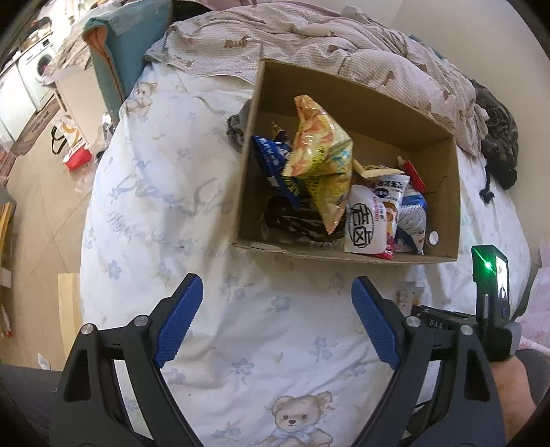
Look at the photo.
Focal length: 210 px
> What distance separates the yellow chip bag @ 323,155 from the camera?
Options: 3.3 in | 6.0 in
6.0 in
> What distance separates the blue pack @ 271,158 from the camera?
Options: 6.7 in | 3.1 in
6.7 in
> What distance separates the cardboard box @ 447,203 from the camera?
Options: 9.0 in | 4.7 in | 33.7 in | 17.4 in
9.0 in
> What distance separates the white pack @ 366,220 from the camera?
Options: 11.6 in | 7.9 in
7.9 in
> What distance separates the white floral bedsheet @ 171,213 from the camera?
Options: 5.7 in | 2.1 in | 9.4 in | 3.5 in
9.4 in
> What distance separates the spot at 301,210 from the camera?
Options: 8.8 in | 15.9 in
8.8 in
